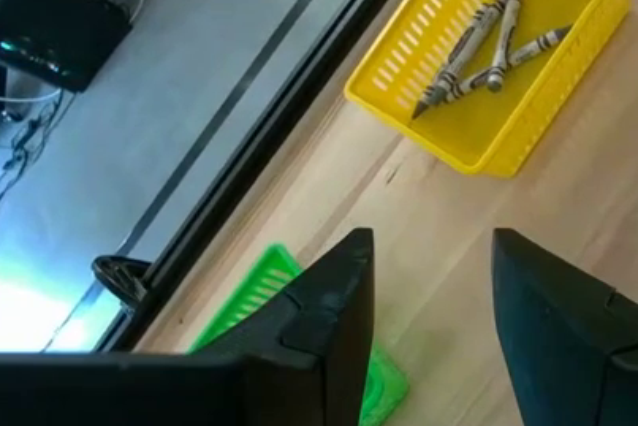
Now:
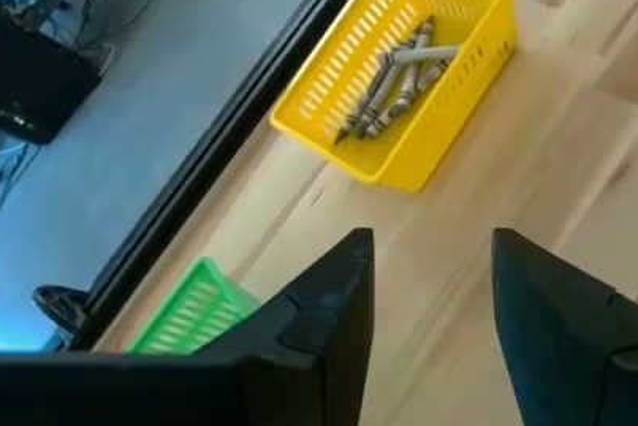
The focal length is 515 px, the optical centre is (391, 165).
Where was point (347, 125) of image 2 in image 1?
[425, 97]
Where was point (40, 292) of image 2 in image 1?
[98, 262]
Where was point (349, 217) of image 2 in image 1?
[427, 202]
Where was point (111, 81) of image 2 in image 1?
[143, 29]
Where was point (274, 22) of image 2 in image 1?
out of view
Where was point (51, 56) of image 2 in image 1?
[82, 2]
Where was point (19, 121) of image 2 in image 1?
[54, 68]
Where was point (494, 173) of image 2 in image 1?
[603, 160]
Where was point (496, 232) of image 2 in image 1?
on the gripper
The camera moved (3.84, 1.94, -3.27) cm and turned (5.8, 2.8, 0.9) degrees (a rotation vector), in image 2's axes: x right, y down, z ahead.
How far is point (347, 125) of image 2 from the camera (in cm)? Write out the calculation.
In image 1: (425, 97)
Lens distortion: small
Without the rotation = (425, 97) rotated by (-5.8, -2.8, -0.9) degrees = (399, 149)
Parallax in x = 399 - 347 = 52 px
Pixels from centre = 399 - 391 = 8 px
Depth = (focal length · move right - pixels from centre · move ahead) / parallax = (515 · 3.84 - 8 · (-3.27)) / 52 = (1977.6 - (-26.16)) / 52 = 2003.76 / 52 = 38.5 cm
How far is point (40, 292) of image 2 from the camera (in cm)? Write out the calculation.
In image 1: (98, 262)
Lens distortion: small
Without the rotation = (98, 262) rotated by (-5.8, -2.8, -0.9) degrees = (58, 326)
Parallax in y = 326 - 292 = 34 px
Pixels from centre = 326 - 165 = 161 px
Depth = (focal length · move down - pixels from centre · move ahead) / parallax = (515 · 1.94 - 161 · (-3.27)) / 34 = (999.1 - (-526.47)) / 34 = 1525.57 / 34 = 44.9 cm
